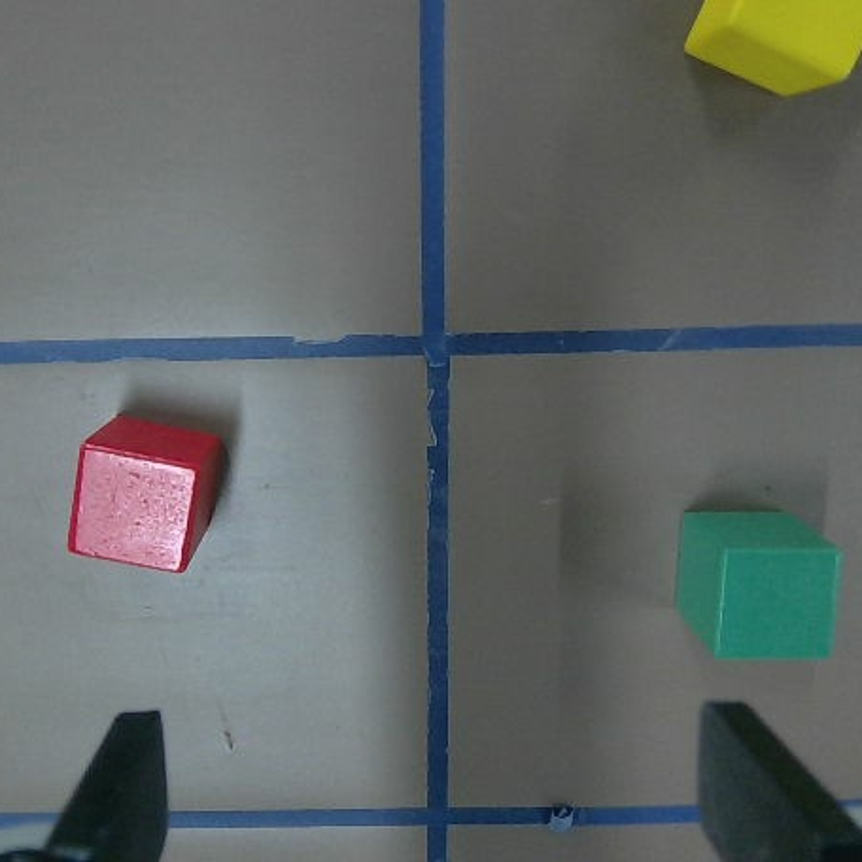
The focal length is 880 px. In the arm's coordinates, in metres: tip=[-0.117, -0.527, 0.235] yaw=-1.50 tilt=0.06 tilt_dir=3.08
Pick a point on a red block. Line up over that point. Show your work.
Red block: pixel (148, 479)
Going straight down, the gripper lands at: (391, 448)
Offset right in the image ≈ -0.098 m
Offset up in the image ≈ 0.000 m
Image right, in the arm's axes = (cos(yaw), sin(yaw)) = (cos(-1.50), sin(-1.50)) = (0.071, -0.997)
Image up, in the arm's axes = (-sin(yaw), cos(yaw)) = (0.997, 0.071)
Move = offset right · image right + offset up · image up = -0.098 · (0.071, -0.997) + 0.000 · (0.997, 0.071) = (-0.007, 0.098) m
Goal = tip + move = (-0.117, -0.527) + (-0.007, 0.098) = (-0.124, -0.429) m
Length of the move = √((-0.007)² + 0.098²) = 0.098 m
Lined up before the move (within 0.02 m)? 0.098 ≥ 0.02, so no
